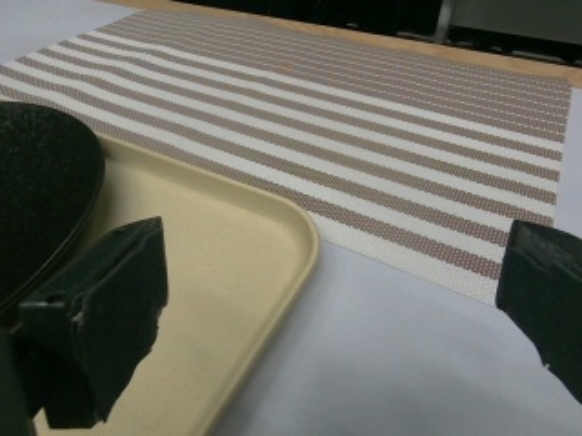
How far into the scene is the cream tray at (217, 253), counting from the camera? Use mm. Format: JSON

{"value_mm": 188}

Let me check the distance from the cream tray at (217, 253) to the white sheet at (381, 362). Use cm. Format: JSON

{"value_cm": 8.8}

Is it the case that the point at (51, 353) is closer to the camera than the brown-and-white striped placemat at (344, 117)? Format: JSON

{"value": true}

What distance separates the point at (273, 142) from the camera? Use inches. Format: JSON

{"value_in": 10.2}

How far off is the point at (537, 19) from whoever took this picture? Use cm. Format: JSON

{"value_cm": 135.5}

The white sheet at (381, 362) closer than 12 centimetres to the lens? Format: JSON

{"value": false}

